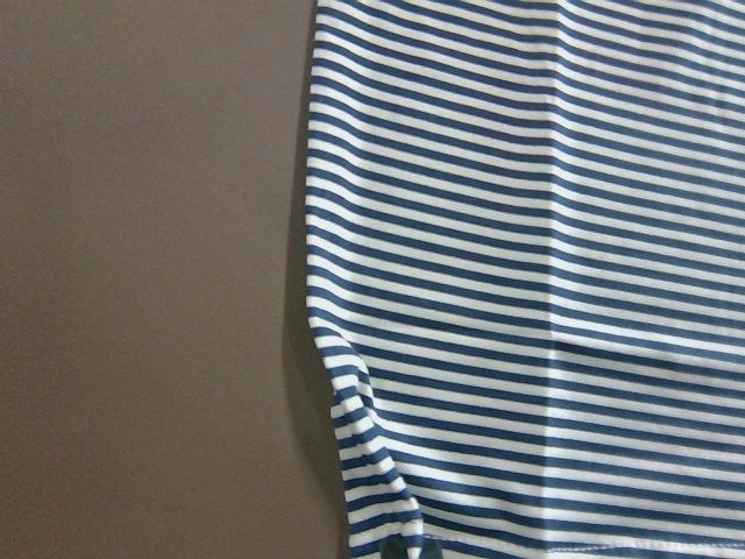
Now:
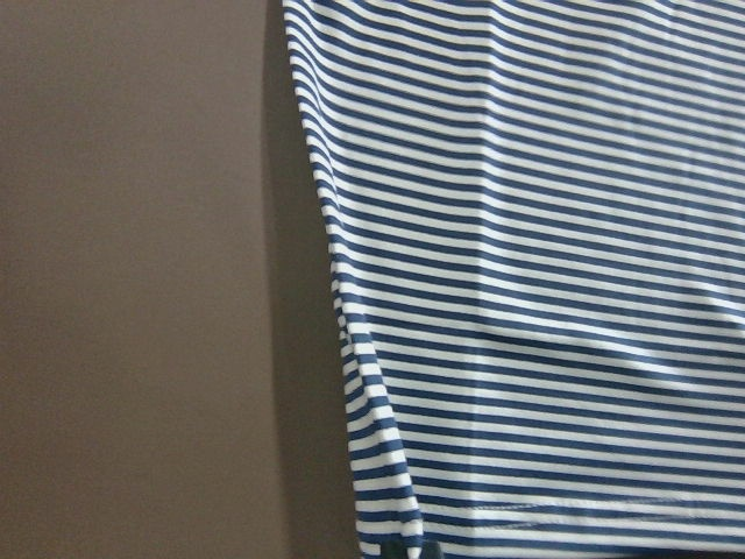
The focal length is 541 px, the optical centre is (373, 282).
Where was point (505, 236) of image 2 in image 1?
[578, 232]
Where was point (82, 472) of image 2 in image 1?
[104, 495]
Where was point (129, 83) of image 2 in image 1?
[161, 61]
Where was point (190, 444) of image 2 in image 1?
[225, 465]
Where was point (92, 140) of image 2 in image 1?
[120, 124]
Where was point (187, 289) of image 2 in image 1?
[223, 290]
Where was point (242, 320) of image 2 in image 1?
[284, 326]
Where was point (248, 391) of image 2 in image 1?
[290, 406]
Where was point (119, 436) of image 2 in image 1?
[146, 455]
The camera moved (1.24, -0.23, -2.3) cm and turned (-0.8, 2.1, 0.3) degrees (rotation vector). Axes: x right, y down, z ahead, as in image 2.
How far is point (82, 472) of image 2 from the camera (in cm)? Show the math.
Same point in image 1: (104, 495)
Lens distortion: small
With the camera's turn undone = (104, 495) rotated by (0.8, -2.1, -0.3) degrees = (81, 492)
Parallax in y = 492 - 472 = 20 px
Pixels from centre = 492 - 282 = 210 px
Depth = (focal length * move down - pixels from centre * move ahead) / parallax = (541 * (-0.23) - 210 * (-2.3)) / 20 = (-124.43 - (-483)) / 20 = 358.57 / 20 = 17.9 cm
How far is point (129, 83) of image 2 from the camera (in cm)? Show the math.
Same point in image 1: (161, 61)
Lens distortion: small
With the camera's turn undone = (161, 61) rotated by (0.8, -2.1, -0.3) degrees = (135, 50)
Parallax in y = 50 - 83 = -33 px
Pixels from centre = 50 - 282 = -232 px
Depth = (focal length * move down - pixels from centre * move ahead) / parallax = (541 * (-0.23) - (-232) * (-2.3)) / (-33) = (-124.43 - 533.6) / (-33) = -658.03 / (-33) = 19.9 cm
